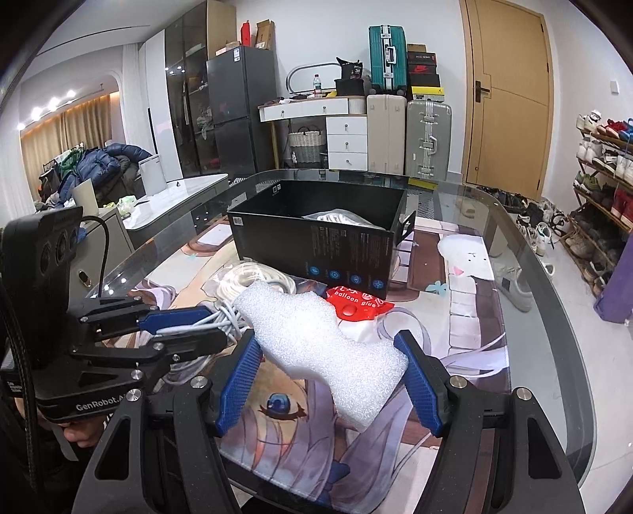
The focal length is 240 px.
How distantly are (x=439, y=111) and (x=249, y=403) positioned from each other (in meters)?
1.929

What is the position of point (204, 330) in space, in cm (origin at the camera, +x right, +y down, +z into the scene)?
(-8.1, 3.7, 14.1)

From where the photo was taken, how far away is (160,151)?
239.7 cm

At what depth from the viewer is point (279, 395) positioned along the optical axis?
0.519ft

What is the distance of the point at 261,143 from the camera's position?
81.15 inches

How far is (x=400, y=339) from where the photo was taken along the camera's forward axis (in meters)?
0.104

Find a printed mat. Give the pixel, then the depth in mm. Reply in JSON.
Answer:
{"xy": [467, 316], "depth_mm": 206}

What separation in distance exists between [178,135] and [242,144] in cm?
114.0

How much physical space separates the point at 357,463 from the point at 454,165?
2.475 m

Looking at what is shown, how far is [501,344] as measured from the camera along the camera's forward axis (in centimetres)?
17.4

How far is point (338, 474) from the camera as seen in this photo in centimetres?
11.1

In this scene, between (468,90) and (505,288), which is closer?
(505,288)

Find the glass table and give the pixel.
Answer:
(554, 316)

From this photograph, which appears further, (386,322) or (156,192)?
(156,192)

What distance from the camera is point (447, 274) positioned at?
258 mm

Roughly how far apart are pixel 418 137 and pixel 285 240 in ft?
5.833

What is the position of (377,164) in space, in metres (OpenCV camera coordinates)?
(0.399, -0.889, 1.808)

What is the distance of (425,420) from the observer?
6.9 centimetres

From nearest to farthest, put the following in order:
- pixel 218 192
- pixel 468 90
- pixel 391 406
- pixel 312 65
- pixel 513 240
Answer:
pixel 391 406, pixel 513 240, pixel 218 192, pixel 468 90, pixel 312 65
